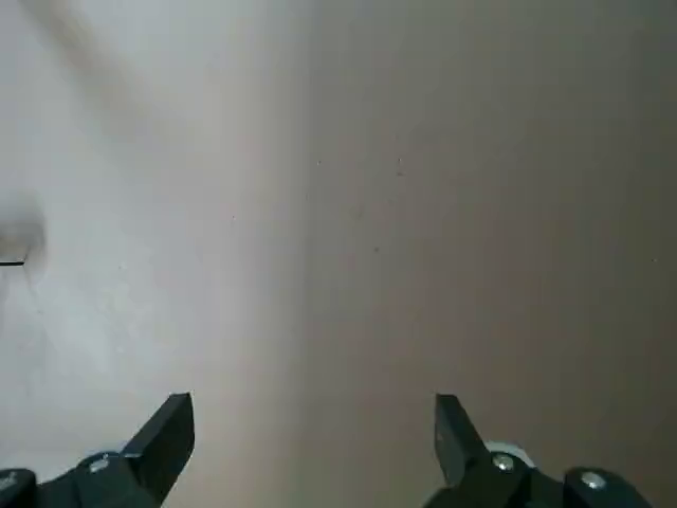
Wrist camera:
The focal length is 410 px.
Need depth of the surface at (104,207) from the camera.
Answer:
62.9 centimeters.
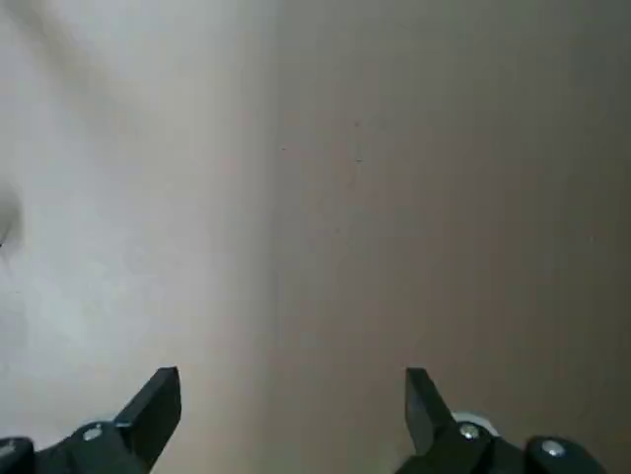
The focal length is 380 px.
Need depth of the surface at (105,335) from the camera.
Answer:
63.8 centimeters.
